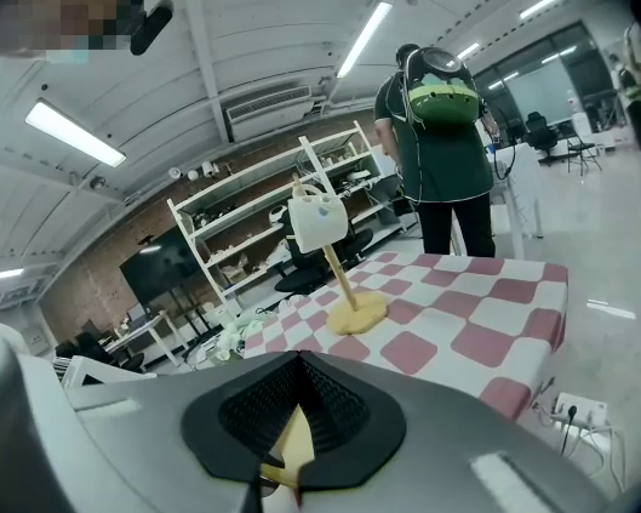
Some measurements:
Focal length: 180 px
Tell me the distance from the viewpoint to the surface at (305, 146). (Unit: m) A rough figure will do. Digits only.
2.29
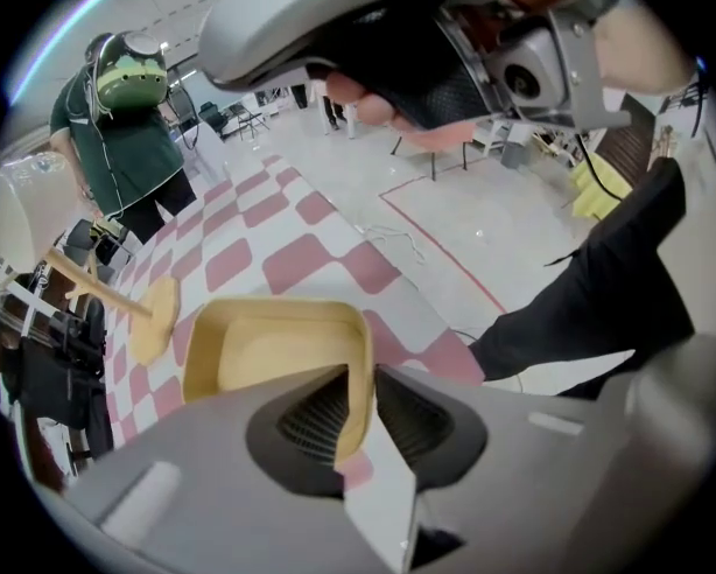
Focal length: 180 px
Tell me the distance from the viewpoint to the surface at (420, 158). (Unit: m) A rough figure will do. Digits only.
1.48
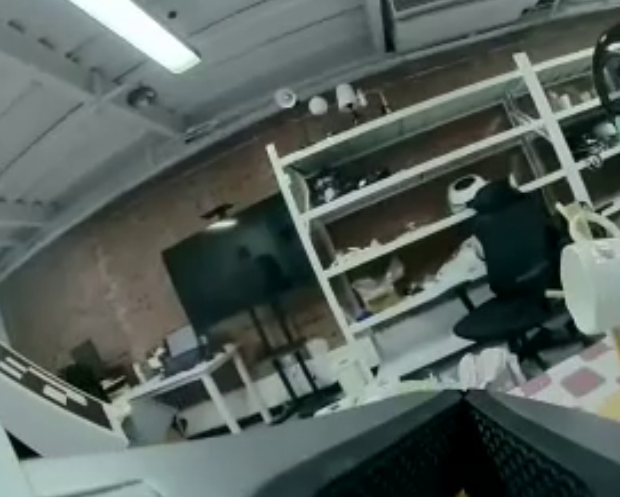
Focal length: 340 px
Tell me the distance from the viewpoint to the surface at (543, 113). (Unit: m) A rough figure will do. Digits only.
1.93
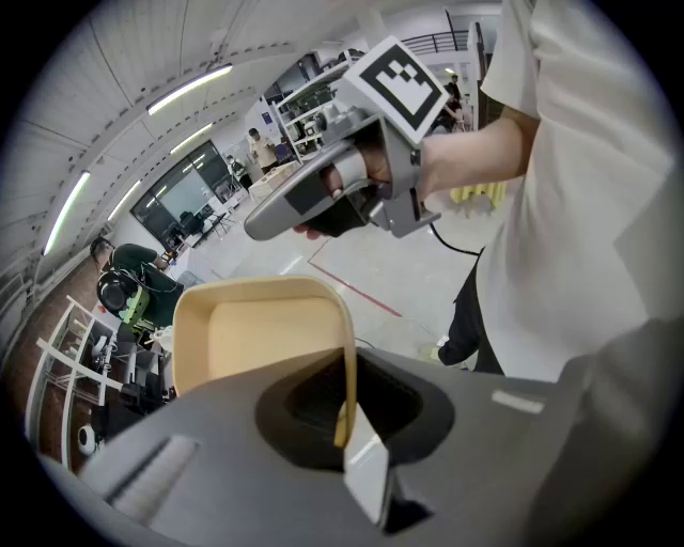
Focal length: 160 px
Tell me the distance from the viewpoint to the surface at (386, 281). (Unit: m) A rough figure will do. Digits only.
1.37
